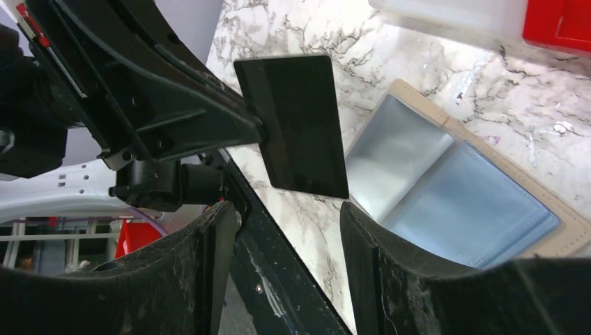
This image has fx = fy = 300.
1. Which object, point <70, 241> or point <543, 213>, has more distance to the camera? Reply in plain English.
Between point <70, 241> and point <543, 213>, the more distant from the lens is point <70, 241>.
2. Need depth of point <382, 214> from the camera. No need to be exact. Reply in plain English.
Point <382, 214> has a depth from the camera of 0.24 m.
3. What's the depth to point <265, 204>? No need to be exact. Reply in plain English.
Looking through the camera, point <265, 204> is about 0.39 m away.
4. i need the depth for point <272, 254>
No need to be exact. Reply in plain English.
From the look of it, point <272, 254> is 0.36 m from the camera.
